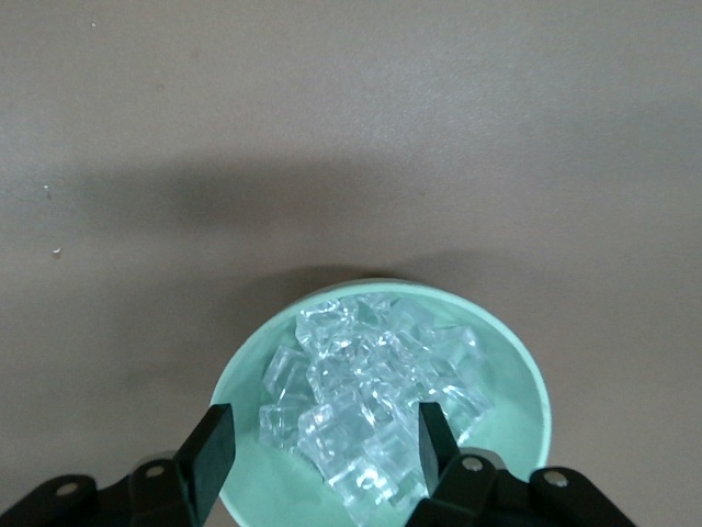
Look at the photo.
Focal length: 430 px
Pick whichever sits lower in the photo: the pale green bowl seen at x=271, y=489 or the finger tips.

the pale green bowl seen at x=271, y=489

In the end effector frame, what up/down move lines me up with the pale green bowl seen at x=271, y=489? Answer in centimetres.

down 4.8

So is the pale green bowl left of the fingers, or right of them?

left

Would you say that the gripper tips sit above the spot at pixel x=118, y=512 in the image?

yes

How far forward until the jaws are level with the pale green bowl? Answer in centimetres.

2.7

